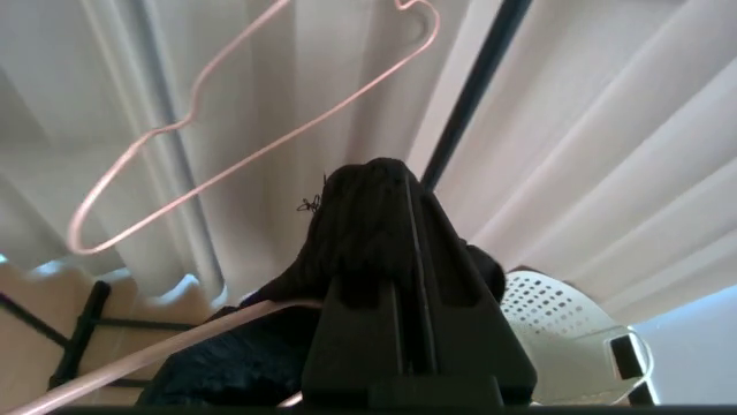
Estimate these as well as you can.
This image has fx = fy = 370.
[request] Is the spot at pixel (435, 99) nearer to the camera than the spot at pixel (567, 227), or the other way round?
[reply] The spot at pixel (435, 99) is in front.
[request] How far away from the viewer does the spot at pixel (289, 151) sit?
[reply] Roughly 67.3 centimetres.
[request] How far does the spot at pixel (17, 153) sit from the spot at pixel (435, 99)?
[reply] It comes to 78.3 centimetres.
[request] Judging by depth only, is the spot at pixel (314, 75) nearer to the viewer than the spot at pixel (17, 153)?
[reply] yes
